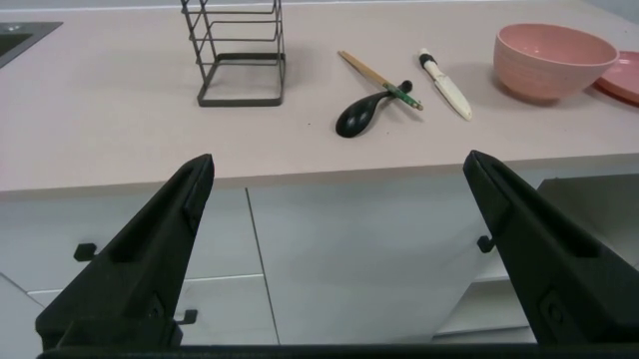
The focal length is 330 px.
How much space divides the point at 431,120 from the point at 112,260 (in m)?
0.41

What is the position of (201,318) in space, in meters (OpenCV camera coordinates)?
(-0.221, 0.255, 0.612)

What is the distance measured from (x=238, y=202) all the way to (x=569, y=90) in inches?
17.82

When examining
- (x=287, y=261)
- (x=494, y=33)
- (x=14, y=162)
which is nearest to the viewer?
(x=14, y=162)

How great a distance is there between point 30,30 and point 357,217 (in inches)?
30.95

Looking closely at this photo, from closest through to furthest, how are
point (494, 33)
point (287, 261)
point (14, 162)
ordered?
point (14, 162)
point (287, 261)
point (494, 33)

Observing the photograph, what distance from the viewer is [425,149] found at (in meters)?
0.38

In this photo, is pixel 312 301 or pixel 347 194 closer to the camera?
pixel 347 194

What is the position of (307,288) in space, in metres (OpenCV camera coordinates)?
(-0.019, 0.182, 0.563)

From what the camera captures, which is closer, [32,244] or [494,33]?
[32,244]

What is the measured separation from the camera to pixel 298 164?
35.9 centimetres

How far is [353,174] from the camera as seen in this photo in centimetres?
35.4

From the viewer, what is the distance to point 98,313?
66 millimetres

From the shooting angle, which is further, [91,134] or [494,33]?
[494,33]

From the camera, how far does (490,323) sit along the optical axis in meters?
0.84

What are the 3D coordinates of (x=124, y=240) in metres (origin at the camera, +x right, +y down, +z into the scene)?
(-0.050, 0.015, 0.083)

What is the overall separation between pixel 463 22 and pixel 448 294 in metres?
0.58

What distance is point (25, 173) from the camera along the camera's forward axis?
1.154 ft

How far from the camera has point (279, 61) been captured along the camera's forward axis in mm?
544

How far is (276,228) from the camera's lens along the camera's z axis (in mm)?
430

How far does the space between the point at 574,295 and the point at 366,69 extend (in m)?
0.48

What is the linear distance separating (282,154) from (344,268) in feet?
0.80

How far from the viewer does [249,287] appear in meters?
0.54
